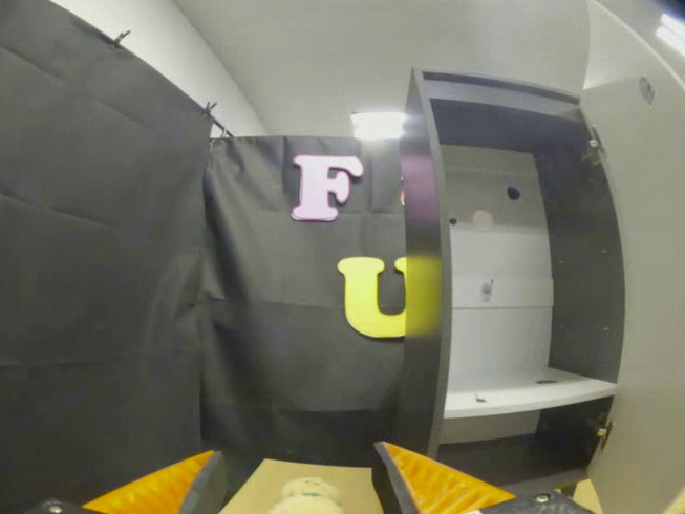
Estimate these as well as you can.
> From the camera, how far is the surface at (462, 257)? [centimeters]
Approximately 72.0 centimeters
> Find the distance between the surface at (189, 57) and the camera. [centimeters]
Approximately 162.2 centimeters
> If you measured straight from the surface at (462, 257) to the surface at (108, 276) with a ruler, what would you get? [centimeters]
Approximately 85.2 centimeters
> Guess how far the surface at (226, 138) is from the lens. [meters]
Approximately 1.340 meters
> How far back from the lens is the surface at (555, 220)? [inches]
Approximately 27.1 inches
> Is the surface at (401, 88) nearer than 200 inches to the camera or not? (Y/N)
Y
